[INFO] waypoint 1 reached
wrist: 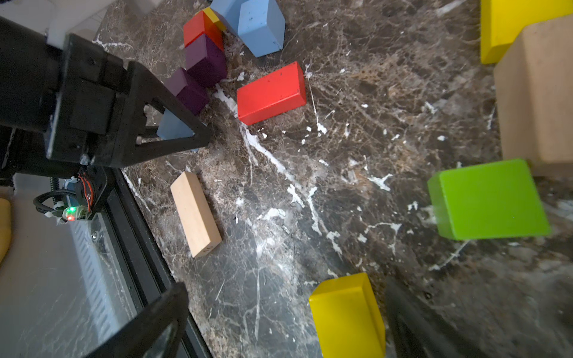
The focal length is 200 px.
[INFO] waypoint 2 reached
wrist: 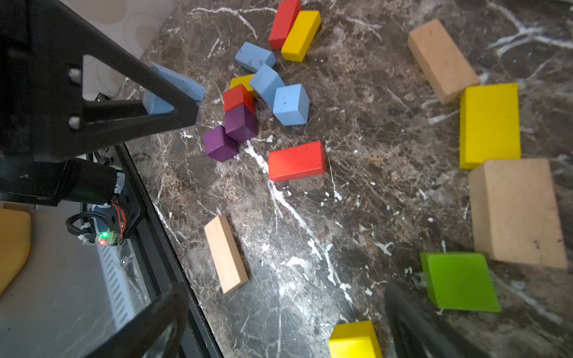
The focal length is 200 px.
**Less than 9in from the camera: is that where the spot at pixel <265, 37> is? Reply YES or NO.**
NO

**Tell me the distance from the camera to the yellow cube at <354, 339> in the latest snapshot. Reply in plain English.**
I'd estimate 5.4in.

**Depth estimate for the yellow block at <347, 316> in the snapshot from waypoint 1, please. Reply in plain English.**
Approximately 4.0in.

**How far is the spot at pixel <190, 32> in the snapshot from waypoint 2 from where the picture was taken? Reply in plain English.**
It's 15.7in away.

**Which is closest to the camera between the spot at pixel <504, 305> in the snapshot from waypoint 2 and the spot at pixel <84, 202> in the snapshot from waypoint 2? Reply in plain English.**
The spot at pixel <504, 305> in the snapshot from waypoint 2 sits closer.

